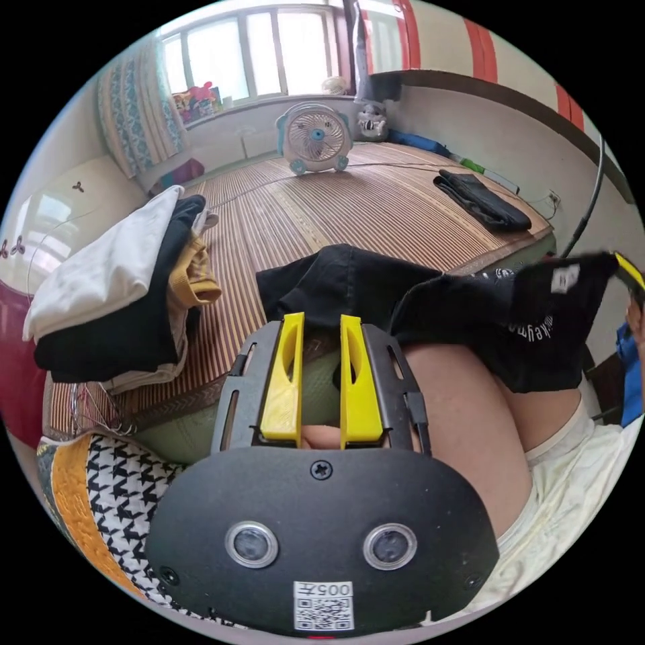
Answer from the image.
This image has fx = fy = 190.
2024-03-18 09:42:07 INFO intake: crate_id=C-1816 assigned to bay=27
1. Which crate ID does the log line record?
C-1816
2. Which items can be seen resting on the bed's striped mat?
A fan, folded clothes and a black garment being handled
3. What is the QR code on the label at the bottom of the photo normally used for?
Being scanned to read stored information
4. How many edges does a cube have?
12
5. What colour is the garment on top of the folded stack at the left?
White
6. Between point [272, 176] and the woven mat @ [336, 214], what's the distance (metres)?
0.585 m.
